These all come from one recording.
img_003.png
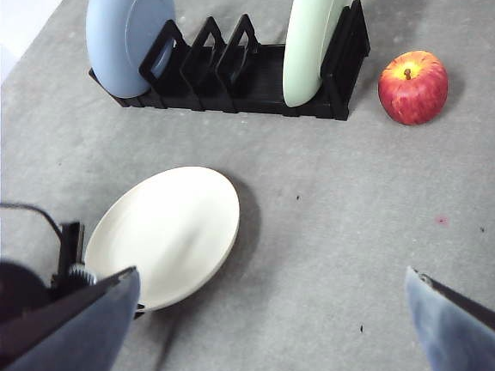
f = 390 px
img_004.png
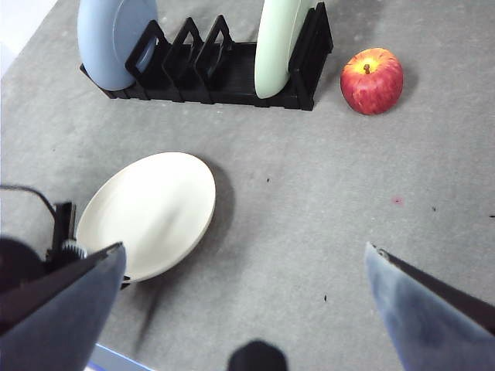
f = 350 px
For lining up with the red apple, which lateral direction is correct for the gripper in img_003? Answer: right
